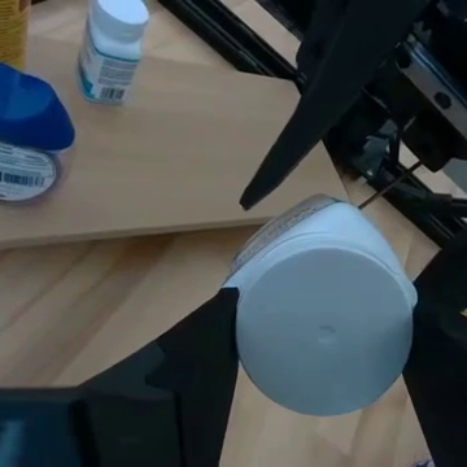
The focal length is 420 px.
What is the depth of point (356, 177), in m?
0.591
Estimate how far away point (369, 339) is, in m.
0.090
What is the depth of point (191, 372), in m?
0.066
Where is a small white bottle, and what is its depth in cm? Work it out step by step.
Pixel: (119, 62)
Edges: (81, 44), (140, 55)
Span in pixels = sqrt((140 - 81)**2 + (55 - 44)**2) = 60 px
Actual span ~ 4.7 cm
Distance from the camera = focal length * actual span / span in pixels = 420 * 4.7 / 60 = 32.9 cm
